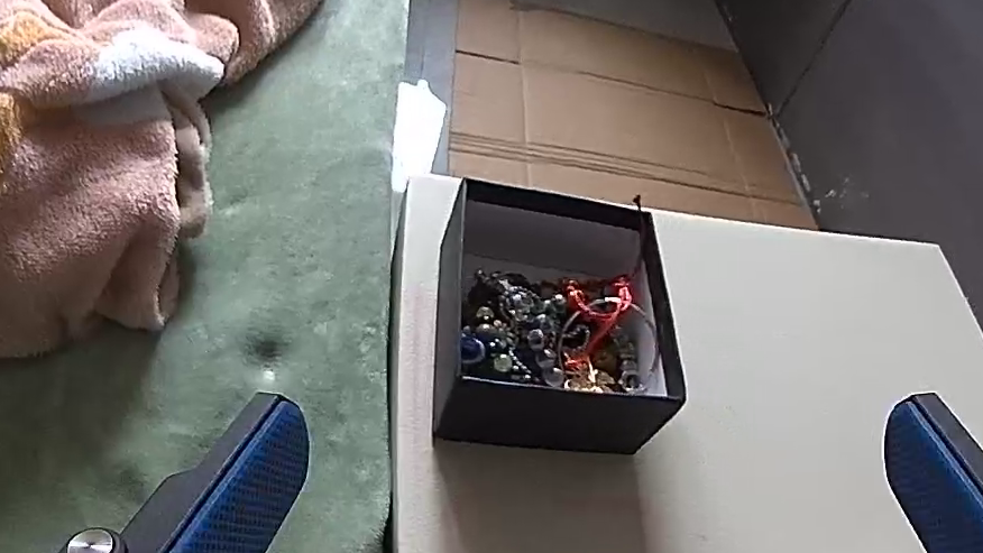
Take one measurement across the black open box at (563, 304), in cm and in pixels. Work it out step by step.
Physical span ≈ 13.0 cm
Endpoints: (553, 449), (572, 197)
Span in pixels = sqrt((572 - 553)^2 + (449 - 197)^2) = 253 px
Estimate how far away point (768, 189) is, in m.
1.303
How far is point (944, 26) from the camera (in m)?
1.006
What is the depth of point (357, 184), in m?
0.393
